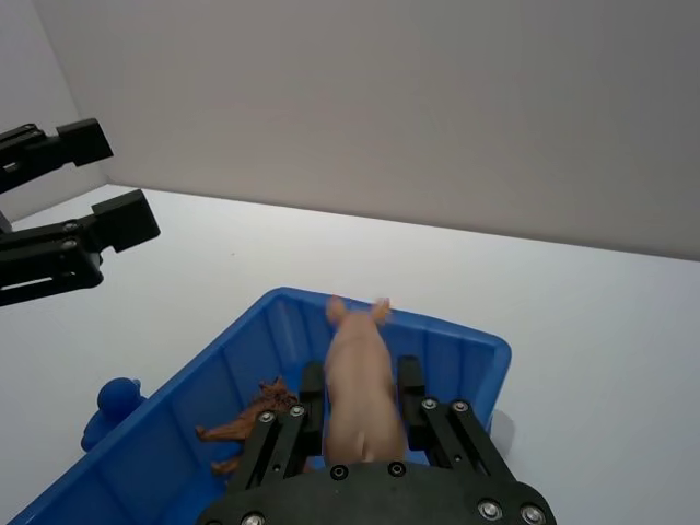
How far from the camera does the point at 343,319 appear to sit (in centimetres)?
17.7

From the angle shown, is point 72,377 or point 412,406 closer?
point 412,406

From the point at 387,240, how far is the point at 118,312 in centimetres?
30.7

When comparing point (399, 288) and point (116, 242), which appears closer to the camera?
point (116, 242)

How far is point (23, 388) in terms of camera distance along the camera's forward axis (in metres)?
0.361

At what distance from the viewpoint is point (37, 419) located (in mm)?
331

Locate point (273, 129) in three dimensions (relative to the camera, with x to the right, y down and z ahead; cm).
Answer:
(-10.1, -18.2, 58.4)

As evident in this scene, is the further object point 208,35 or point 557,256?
point 208,35

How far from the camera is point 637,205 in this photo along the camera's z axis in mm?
425

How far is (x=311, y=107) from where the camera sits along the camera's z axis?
540 mm

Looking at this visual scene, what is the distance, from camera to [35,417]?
333 millimetres

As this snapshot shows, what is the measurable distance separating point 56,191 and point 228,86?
0.404 metres

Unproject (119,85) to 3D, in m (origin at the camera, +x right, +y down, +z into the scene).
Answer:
(-0.362, -0.281, 0.677)

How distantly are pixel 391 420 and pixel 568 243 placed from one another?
414 mm

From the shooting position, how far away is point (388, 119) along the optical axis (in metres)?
0.501

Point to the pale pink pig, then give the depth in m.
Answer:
[360,383], 0.151 m

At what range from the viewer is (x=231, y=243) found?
553 mm

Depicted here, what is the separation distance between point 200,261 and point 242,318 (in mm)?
243

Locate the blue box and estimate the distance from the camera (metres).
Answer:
(246, 350), 0.300 metres
